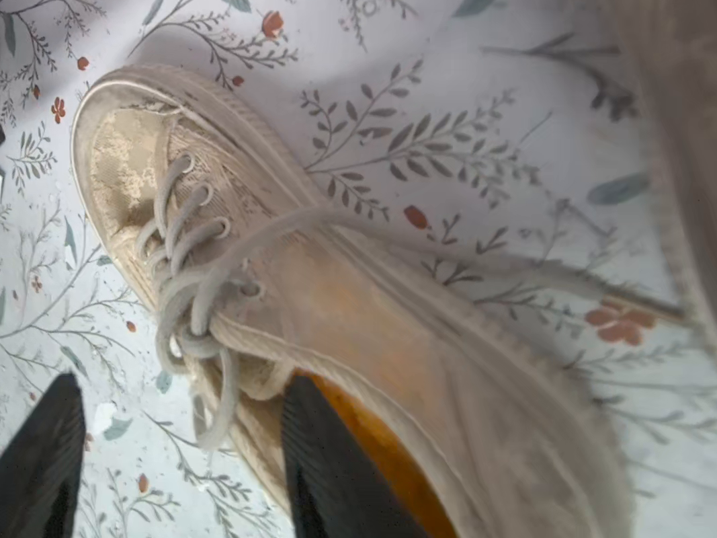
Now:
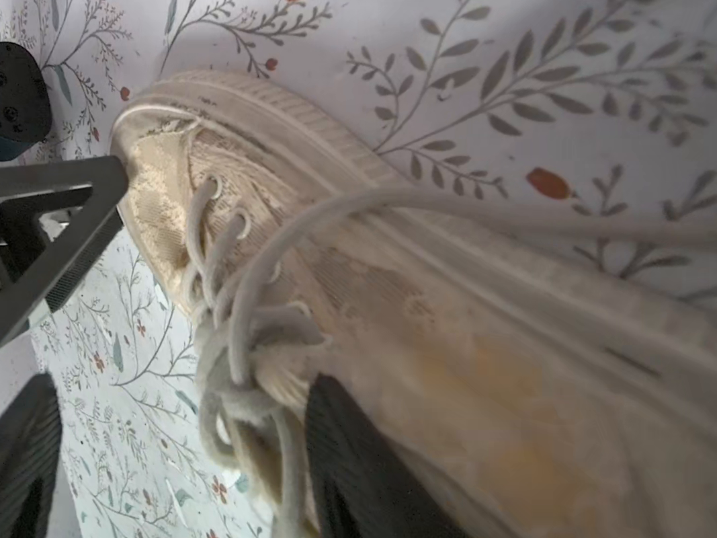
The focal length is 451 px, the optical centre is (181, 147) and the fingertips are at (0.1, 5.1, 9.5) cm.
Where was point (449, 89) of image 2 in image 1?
[369, 138]
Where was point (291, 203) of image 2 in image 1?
[254, 187]
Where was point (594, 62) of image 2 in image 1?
[460, 146]
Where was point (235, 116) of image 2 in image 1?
[213, 114]
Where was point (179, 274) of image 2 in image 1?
[129, 230]
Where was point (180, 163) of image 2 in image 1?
[160, 138]
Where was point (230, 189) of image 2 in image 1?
[201, 167]
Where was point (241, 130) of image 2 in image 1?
[219, 127]
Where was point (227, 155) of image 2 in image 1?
[205, 141]
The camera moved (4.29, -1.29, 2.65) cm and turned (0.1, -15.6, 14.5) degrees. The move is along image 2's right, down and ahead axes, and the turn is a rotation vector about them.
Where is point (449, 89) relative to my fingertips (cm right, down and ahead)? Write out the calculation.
Same point in image 1: (369, 138)
Lens distortion: small
Without the rotation = (369, 138) rotated by (-0.1, 15.6, -14.5) degrees = (524, 65)
Parallax in x = 524 - 449 = 75 px
Pixels from centre = 524 - 181 = 343 px
Depth = (focal length · move right - pixels from centre · move ahead) / parallax = (451 · 4.29 - 343 · 2.65) / 75 = (1934.79 - 908.95) / 75 = 1025.84 / 75 = 13.7 cm
Right of the camera ≈ 8.2 cm
Down from the camera ≈ -1.6 cm
Offset = (right, down, depth) - fingertips = (8.2, -1.6, 13.7) - (0.1, 5.1, 9.5) = (8.1, -6.7, 4.2) cm
If I closed now, would that point be between the fingertips? no
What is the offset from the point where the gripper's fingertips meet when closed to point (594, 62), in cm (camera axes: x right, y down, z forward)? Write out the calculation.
Same point in image 1: (460, 146)
Lens distortion: small
Without the rotation = (460, 146) rotated by (-0.1, 15.6, -14.5) degrees = (656, 41)
Parallax in x = 656 - 594 = 62 px
Pixels from centre = 656 - 181 = 475 px
Depth = (focal length · move right - pixels from centre · move ahead) / parallax = (451 · 4.29 - 475 · 2.65) / 62 = (1934.79 - 1258.75) / 62 = 676.04 / 62 = 10.9 cm
Right of the camera = (x - centre x) · depth / focal length = (594 - 181) · 10.9 / 451 = 10.0 cm
Down from the camera = (y - centre y) · depth / focal length = (62 - 147) · 10.9 / 451 = -2.1 cm
Offset = (right, down, depth) - fingertips = (10.0, -2.1, 10.9) - (0.1, 5.1, 9.5) = (9.9, -7.2, 1.4) cm
If I closed now, would that point be between the fingertips? no
